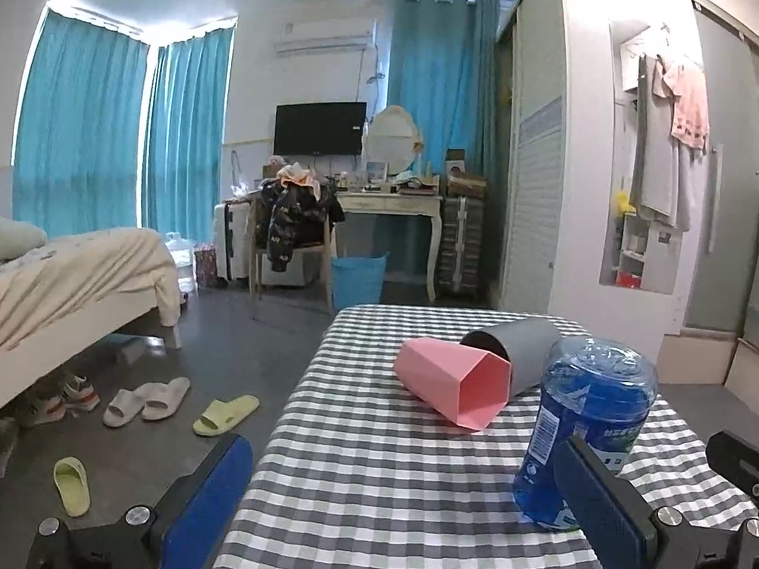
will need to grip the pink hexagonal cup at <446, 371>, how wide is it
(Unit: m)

0.056 m

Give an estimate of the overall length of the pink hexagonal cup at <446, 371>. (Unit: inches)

4.2 in

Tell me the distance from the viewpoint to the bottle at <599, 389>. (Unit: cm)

15.9 cm

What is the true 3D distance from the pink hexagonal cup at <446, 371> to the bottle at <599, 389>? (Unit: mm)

136 mm

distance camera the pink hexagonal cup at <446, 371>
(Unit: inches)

11.1 in

